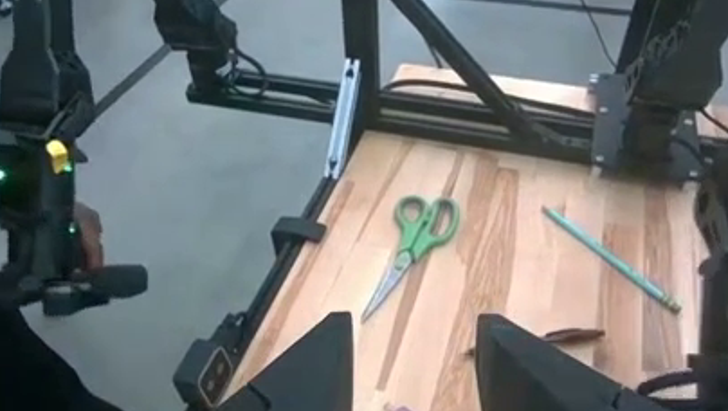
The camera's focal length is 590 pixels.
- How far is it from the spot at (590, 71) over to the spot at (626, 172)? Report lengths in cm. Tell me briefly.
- The real-world distance between the spot at (590, 71) and the spot at (626, 172) is approximately 206.9 cm.
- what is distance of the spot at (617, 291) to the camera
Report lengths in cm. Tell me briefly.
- The spot at (617, 291) has a depth from the camera of 60.3 cm.
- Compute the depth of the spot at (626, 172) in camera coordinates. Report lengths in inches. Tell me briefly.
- The distance from the camera to the spot at (626, 172) is 29.0 in.
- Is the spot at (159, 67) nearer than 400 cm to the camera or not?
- Yes.
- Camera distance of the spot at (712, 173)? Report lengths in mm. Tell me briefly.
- The range from the camera to the spot at (712, 173) is 414 mm.
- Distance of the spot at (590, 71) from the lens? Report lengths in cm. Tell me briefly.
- The estimated depth of the spot at (590, 71) from the camera is 261.5 cm.
